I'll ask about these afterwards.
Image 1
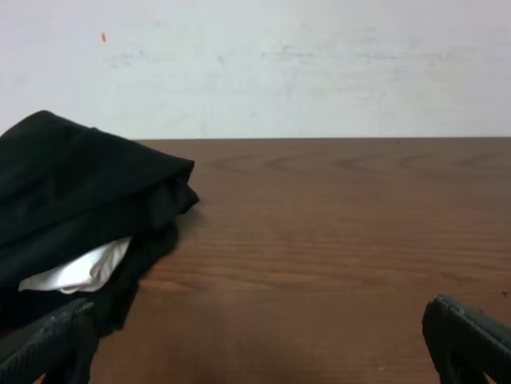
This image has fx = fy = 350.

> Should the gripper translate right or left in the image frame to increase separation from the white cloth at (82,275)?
right
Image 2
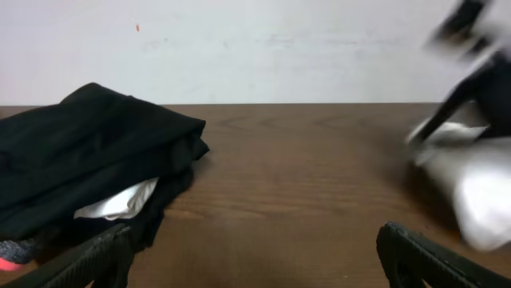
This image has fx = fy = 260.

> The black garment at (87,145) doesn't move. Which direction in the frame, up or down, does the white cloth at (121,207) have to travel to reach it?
up
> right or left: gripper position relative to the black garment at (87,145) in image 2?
right
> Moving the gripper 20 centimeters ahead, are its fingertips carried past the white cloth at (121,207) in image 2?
yep
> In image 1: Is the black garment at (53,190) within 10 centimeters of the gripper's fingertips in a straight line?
nope
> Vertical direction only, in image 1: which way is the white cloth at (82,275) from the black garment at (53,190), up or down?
down
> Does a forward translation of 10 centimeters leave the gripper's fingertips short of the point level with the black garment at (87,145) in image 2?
yep
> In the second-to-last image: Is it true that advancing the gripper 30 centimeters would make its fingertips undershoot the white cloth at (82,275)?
nope
